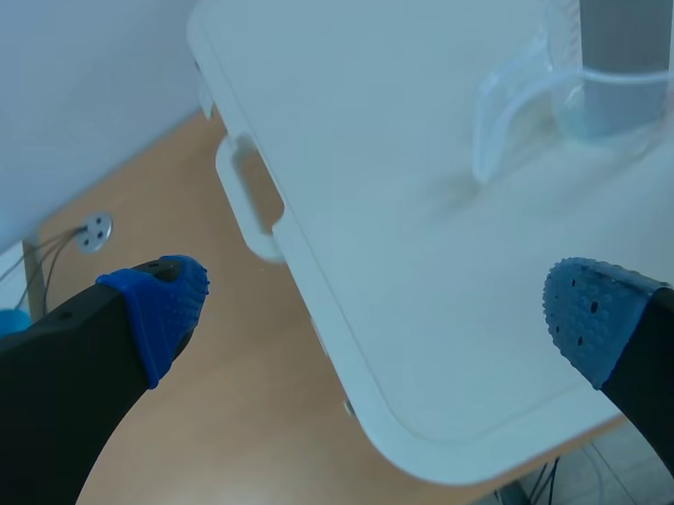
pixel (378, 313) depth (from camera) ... 0.287 meters
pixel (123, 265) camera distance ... 0.695 meters
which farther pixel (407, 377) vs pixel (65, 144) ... Pixel (65, 144)
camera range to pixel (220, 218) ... 0.659 meters
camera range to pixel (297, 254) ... 0.324 meters
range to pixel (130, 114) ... 0.718 meters
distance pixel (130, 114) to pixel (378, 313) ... 0.633 meters
